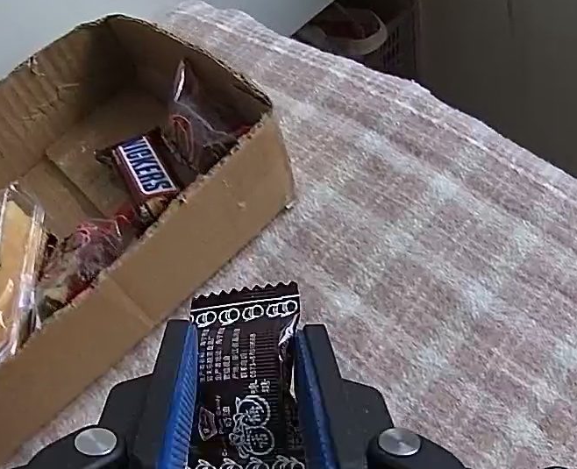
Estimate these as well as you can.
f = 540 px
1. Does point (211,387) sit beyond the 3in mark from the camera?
yes
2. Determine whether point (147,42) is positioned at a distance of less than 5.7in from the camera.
no
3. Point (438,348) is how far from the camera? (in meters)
0.224m
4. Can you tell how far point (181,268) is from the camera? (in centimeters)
23.6cm
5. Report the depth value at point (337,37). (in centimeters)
70.3cm
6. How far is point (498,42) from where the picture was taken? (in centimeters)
68.2cm
